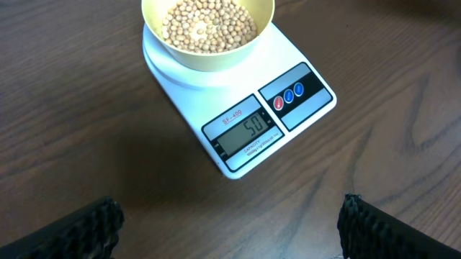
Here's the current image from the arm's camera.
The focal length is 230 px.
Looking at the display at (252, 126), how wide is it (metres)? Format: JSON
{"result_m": 0.020}
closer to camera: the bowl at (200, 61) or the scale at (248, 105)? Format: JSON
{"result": "bowl"}
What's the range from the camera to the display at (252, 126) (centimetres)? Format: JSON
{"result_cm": 23.9}
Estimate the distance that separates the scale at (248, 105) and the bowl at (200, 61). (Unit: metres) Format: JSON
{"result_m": 0.067}
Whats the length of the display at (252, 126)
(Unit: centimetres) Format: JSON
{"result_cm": 5.1}
